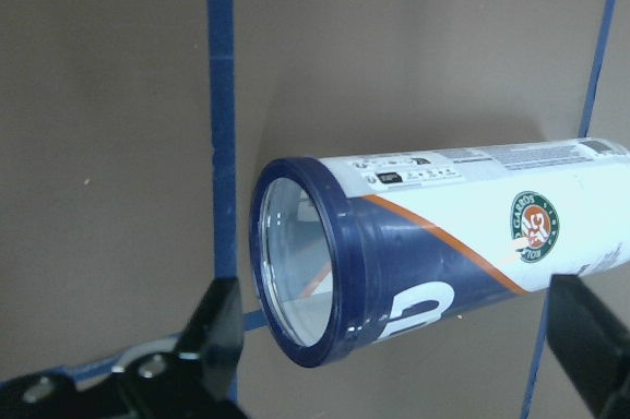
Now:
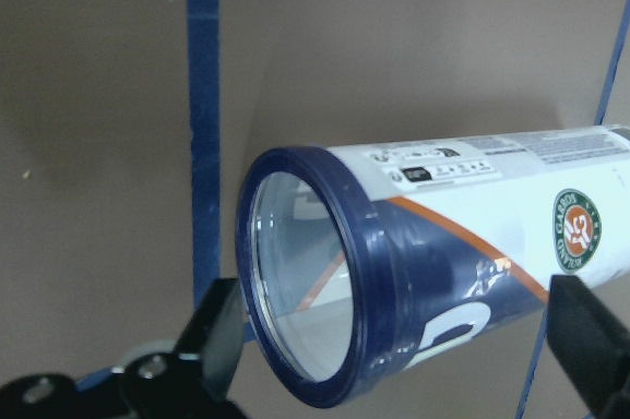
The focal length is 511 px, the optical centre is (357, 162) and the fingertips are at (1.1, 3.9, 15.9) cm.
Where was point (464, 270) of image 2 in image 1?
[428, 255]
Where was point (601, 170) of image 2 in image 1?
[561, 176]
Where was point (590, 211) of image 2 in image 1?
[547, 210]
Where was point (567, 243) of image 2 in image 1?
[524, 237]
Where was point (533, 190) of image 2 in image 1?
[493, 191]
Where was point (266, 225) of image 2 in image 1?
[275, 223]
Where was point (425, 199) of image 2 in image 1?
[394, 197]
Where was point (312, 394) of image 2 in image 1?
[305, 357]
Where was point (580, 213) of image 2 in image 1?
[537, 211]
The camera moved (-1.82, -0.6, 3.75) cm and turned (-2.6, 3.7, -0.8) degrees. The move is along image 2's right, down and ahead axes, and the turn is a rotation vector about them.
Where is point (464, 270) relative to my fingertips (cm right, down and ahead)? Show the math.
In image 1: (428, 255)
Lens distortion: small
With the camera's turn undone = (428, 255) rotated by (2.6, -3.7, 0.8) degrees = (393, 231)
Parallax in x = 393 - 464 = -71 px
Pixels from centre = 393 - 357 = 36 px
Depth = (focal length × move right - pixels from centre × move ahead) / parallax = (511 × (-1.82) - 36 × 3.75) / (-71) = (-930.02 - 135) / (-71) = -1065.02 / (-71) = 15.0 cm
Right of the camera = (x - centre x) × depth / focal length = (464 - 357) × 15.0 / 511 = 3.1 cm
Down from the camera = (y - centre y) × depth / focal length = (270 - 162) × 15.0 / 511 = 3.2 cm
Offset = (right, down, depth) - fingertips = (3.1, 3.2, 15.0) - (1.1, 3.9, 15.9) = (2.0, -0.7, -0.9) cm
Is that point where the fingertips would close? maybe
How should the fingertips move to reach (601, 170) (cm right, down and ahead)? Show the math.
In image 1: (561, 176)
Lens distortion: small
With the camera's turn undone = (561, 176) rotated by (2.6, -3.7, 0.8) degrees = (524, 155)
Parallax in x = 524 - 601 = -77 px
Pixels from centre = 524 - 357 = 167 px
Depth = (focal length × move right - pixels from centre × move ahead) / parallax = (511 × (-1.82) - 167 × 3.75) / (-77) = (-930.02 - 626.25) / (-77) = -1556.27 / (-77) = 20.2 cm
Right of the camera = (x - centre x) × depth / focal length = (601 - 357) × 20.2 / 511 = 9.6 cm
Down from the camera = (y - centre y) × depth / focal length = (170 - 162) × 20.2 / 511 = 0.3 cm
Offset = (right, down, depth) - fingertips = (9.6, 0.3, 20.2) - (1.1, 3.9, 15.9) = (8.5, -3.6, 4.3) cm
Is that point where the fingertips would close? no
